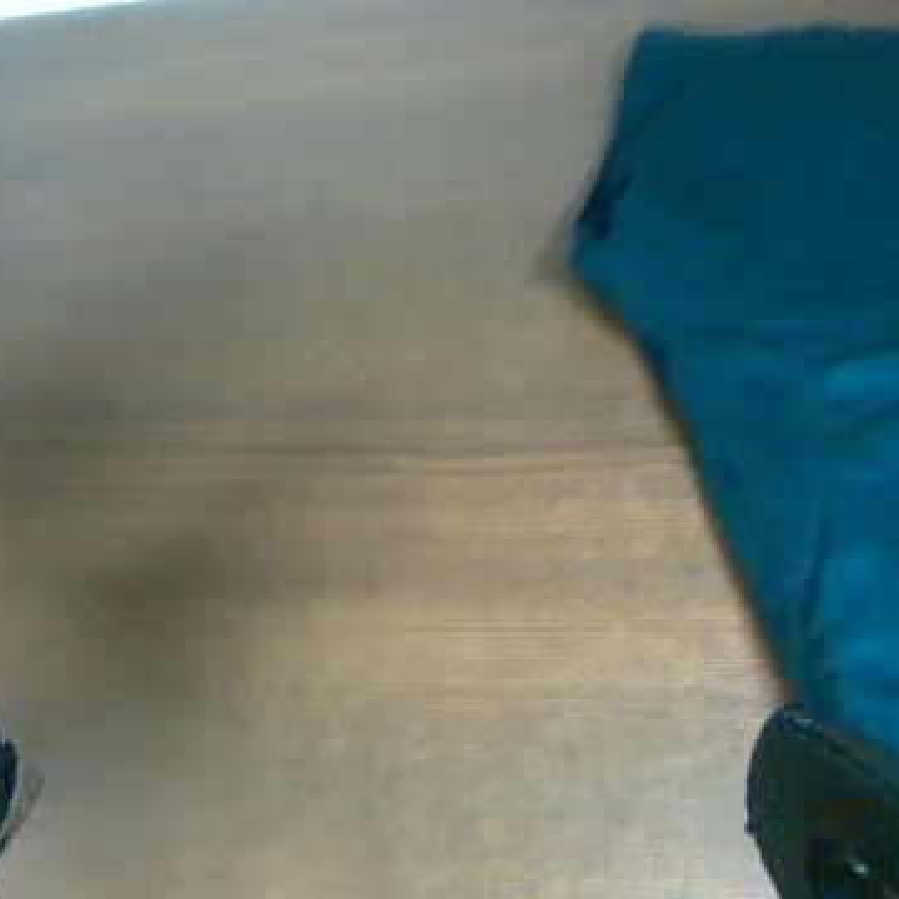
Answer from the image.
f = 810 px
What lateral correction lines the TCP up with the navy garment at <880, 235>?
24.4 centimeters right
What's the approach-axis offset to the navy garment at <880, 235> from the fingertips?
around 33.1 centimeters
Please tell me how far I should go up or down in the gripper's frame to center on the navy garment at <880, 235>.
0.2 centimeters up
